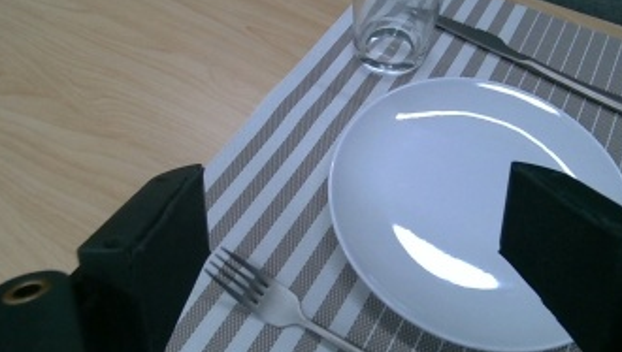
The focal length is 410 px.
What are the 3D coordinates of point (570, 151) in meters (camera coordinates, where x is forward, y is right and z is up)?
(0.293, 0.190, 0.018)

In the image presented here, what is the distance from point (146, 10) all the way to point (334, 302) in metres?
0.337

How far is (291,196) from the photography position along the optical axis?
0.296 meters

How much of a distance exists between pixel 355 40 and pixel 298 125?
0.292ft

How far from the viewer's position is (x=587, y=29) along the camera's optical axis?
1.215 feet

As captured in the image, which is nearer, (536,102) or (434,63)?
(536,102)

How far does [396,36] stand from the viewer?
30.8cm

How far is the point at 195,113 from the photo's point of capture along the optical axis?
0.337 m

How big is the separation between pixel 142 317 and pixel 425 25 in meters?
0.294

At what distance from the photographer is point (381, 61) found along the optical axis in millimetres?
334

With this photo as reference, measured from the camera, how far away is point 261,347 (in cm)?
24.7

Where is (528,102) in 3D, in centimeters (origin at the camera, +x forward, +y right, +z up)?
(30.7, 16.7, 5.6)

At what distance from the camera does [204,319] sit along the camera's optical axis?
257mm

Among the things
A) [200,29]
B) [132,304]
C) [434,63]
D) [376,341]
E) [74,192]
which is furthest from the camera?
[200,29]

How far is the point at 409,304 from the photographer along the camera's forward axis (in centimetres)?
24.2

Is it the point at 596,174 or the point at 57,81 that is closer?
the point at 596,174

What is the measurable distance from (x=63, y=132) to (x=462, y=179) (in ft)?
1.033

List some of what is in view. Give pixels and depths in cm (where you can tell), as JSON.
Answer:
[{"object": "striped placemat", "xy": [289, 149], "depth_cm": 31.6}, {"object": "knife", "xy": [541, 70], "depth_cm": 34.0}, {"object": "empty glass", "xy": [398, 8]}, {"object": "fork", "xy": [270, 296], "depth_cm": 25.8}, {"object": "white plate", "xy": [449, 204], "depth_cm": 28.6}]
